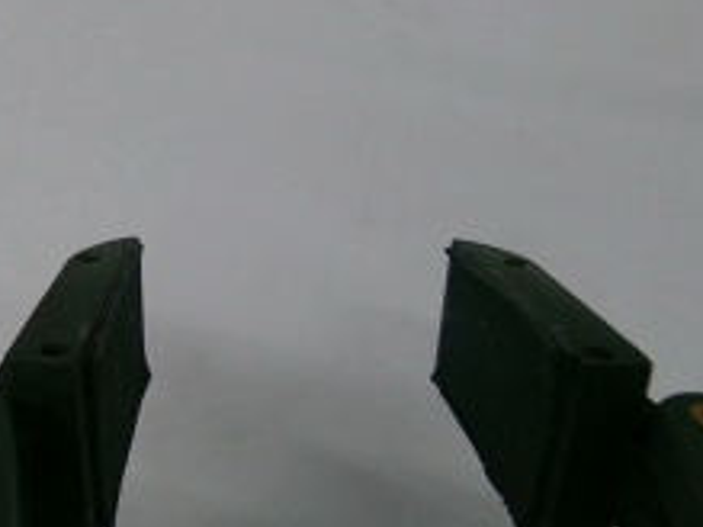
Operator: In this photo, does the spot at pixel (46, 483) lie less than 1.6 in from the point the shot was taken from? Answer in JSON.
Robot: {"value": false}
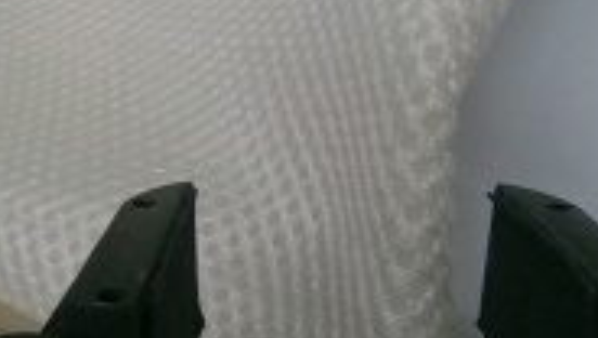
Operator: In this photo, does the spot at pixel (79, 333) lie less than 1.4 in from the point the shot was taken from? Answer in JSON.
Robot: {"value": false}
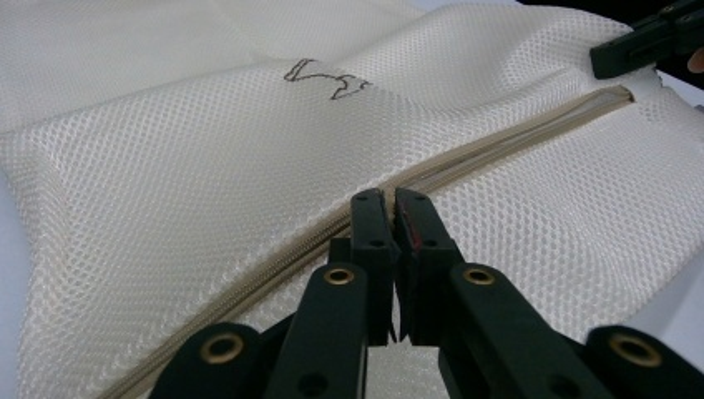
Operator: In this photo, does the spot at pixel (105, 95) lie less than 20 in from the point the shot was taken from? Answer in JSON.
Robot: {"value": true}
